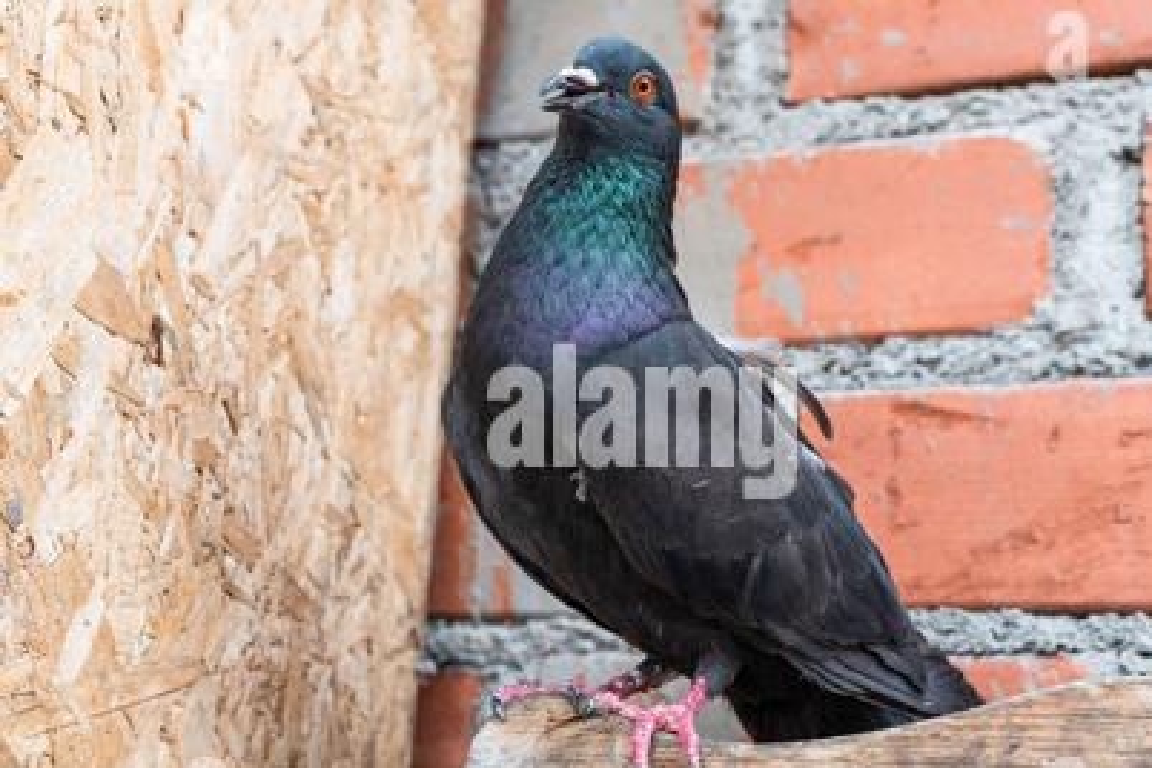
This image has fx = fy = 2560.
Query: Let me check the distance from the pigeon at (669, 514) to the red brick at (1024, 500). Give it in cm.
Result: ~16.3 centimetres
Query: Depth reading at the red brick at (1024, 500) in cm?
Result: ~84.9 centimetres
